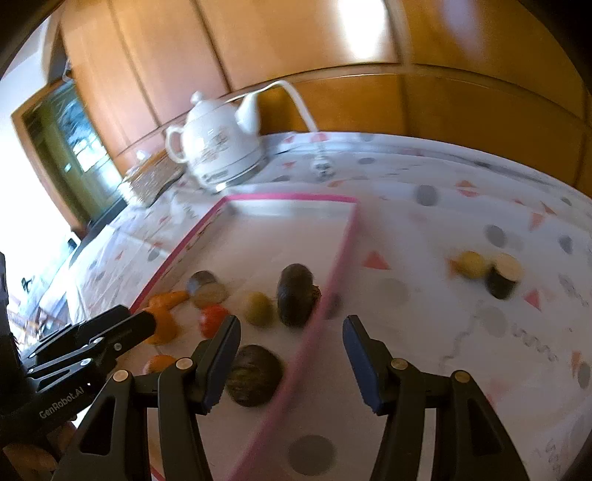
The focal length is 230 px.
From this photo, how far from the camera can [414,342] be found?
14.1cm

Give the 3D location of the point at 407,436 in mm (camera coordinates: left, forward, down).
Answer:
(-32, 42, 49)

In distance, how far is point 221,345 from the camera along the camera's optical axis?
0.086 m

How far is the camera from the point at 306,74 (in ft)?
1.057

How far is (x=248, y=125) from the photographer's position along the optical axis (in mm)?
346

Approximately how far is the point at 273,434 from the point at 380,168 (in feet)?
1.143

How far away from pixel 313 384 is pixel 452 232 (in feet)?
0.661

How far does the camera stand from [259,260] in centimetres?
23.4

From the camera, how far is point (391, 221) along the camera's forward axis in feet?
0.745

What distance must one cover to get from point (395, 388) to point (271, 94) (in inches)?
19.84

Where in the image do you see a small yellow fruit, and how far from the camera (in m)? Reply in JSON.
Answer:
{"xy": [470, 264], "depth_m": 0.152}

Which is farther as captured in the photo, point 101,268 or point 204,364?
point 101,268

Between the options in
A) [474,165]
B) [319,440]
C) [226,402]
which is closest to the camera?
[319,440]

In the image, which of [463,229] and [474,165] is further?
[474,165]

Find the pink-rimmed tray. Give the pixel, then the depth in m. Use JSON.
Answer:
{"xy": [348, 236], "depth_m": 0.192}

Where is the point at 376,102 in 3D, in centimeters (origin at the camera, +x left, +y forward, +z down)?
(-14.9, 30.6, -27.0)

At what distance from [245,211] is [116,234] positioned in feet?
1.384

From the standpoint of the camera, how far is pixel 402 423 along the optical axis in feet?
0.153

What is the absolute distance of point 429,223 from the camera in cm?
21.1
